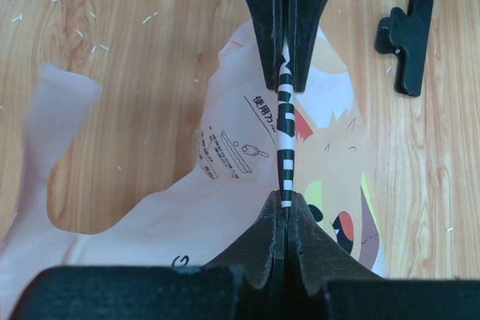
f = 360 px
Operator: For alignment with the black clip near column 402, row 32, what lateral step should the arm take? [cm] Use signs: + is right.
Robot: +10
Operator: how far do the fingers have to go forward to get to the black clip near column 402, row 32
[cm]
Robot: 19
